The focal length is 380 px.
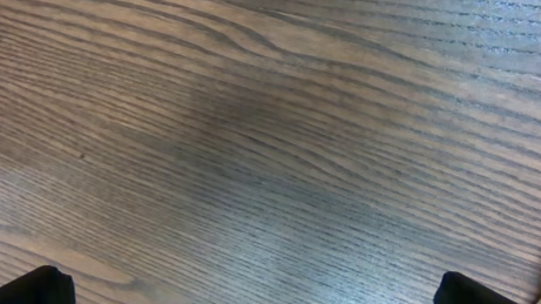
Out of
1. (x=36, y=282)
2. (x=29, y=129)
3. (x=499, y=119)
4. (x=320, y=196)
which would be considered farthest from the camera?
(x=29, y=129)

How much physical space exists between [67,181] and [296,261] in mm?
140

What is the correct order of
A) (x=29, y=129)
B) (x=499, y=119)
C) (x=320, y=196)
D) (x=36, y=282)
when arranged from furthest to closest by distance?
(x=29, y=129), (x=320, y=196), (x=499, y=119), (x=36, y=282)

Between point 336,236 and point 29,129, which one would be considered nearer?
point 336,236

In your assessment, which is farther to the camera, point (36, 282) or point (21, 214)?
point (21, 214)

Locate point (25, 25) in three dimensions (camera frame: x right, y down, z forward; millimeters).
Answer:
(-132, -68, 197)

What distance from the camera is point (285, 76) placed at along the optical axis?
17.2cm

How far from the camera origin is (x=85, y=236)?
8.90 inches

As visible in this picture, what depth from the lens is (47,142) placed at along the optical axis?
214 millimetres

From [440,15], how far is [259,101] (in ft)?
0.27

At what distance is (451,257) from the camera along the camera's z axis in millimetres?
176

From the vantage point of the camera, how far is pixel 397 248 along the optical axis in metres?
0.18

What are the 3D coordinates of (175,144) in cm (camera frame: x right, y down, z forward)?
(-4.9, -0.4, 19.4)

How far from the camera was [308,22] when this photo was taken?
0.16 m

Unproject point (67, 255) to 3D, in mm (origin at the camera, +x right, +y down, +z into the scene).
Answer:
(-129, 66, 234)

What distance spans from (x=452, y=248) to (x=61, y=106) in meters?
0.21

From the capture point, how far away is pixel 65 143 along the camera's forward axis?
211mm

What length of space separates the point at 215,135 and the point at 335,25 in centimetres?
7.5

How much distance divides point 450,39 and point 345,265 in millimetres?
112

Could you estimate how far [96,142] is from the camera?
206mm

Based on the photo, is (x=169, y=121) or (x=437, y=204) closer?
(x=437, y=204)

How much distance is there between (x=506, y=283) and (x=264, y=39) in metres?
0.15

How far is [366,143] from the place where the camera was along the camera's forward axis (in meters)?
0.17
